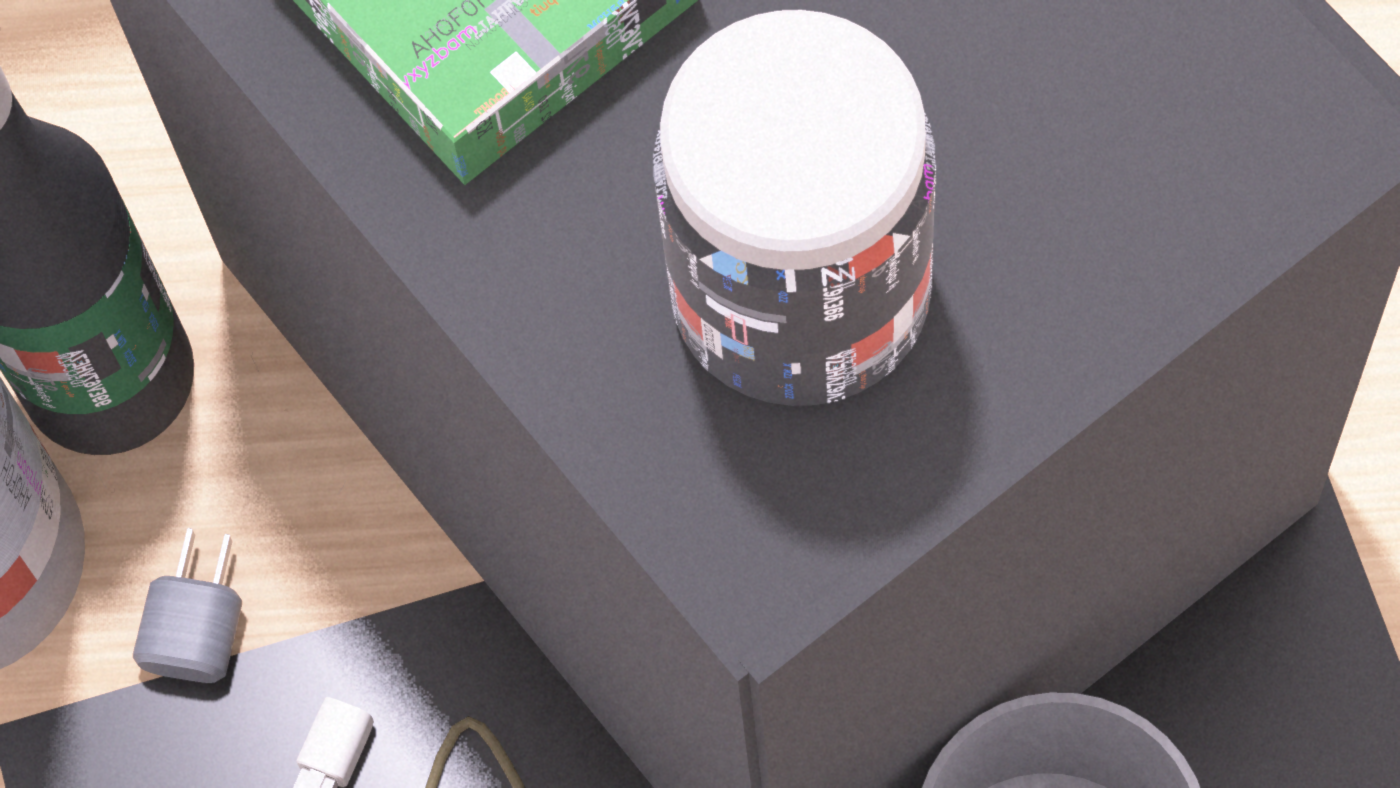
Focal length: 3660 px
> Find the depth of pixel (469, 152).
around 943 millimeters
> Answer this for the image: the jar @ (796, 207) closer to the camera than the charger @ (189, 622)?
yes
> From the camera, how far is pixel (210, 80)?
around 1007 millimeters
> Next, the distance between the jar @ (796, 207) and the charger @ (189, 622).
around 415 millimeters
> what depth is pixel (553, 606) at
around 1108 millimeters
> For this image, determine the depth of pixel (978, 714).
around 1109 millimeters
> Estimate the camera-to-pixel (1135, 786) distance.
around 1152 millimeters
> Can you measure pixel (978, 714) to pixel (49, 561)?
around 306 millimeters
